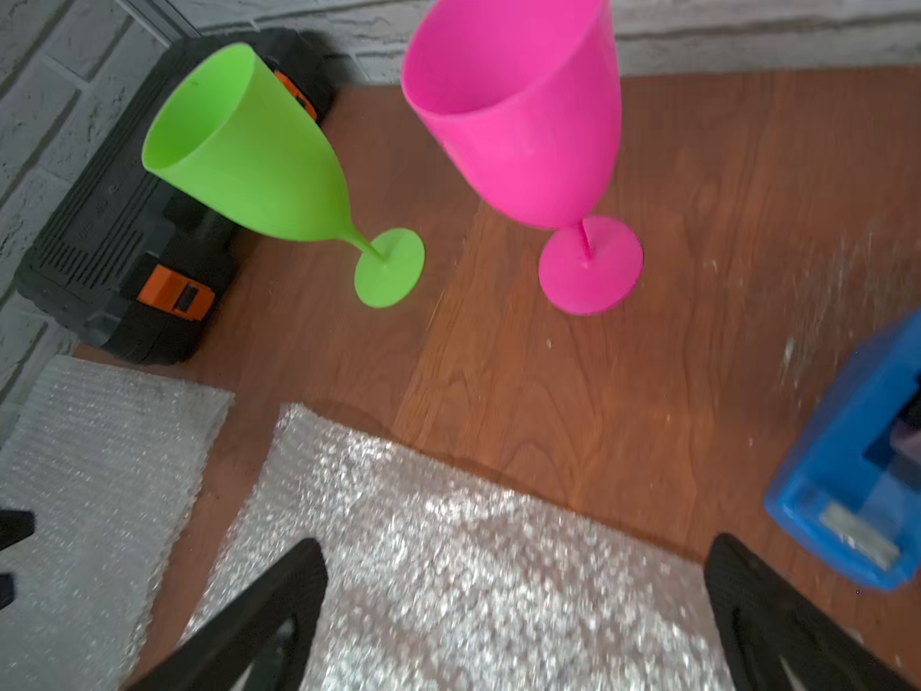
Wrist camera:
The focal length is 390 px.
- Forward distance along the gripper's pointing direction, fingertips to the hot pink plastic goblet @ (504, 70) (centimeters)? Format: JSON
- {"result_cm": 15.9}
